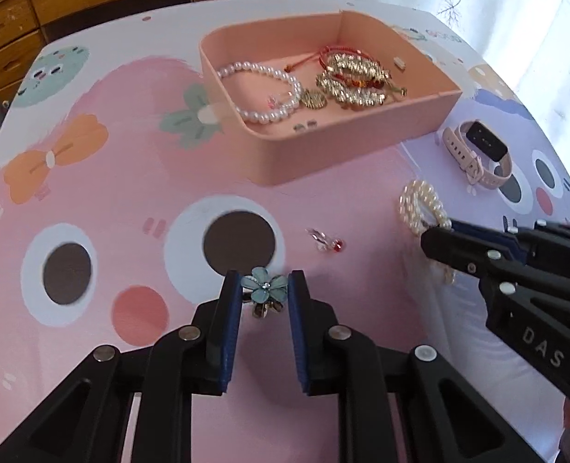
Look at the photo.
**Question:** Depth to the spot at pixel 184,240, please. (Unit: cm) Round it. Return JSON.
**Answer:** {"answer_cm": 16}

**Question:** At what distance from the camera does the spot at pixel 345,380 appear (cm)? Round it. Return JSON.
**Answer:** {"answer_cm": 7}

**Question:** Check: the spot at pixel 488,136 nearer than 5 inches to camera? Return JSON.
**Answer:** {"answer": false}

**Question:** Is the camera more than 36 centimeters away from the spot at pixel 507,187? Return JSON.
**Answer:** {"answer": false}

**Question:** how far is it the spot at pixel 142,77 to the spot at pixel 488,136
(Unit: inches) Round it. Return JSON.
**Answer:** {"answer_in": 13}

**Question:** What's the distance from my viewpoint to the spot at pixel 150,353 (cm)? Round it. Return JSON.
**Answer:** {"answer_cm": 7}

